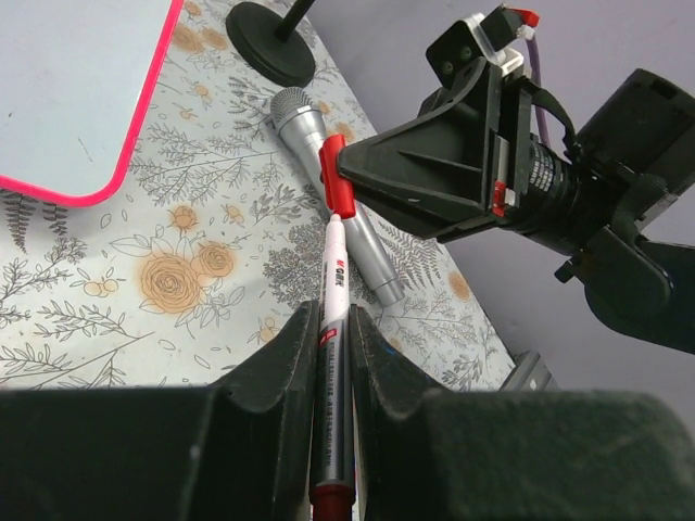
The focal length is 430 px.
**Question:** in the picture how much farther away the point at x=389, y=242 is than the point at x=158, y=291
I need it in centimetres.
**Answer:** 20

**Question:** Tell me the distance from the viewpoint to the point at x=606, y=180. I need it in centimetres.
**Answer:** 27

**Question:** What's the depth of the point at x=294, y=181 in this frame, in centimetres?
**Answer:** 42

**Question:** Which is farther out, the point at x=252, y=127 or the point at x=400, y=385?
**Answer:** point at x=252, y=127

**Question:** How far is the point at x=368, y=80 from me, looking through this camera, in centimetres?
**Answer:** 63

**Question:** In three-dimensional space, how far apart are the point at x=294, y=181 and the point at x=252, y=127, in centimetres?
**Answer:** 7

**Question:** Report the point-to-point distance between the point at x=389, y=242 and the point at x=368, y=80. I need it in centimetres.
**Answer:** 29

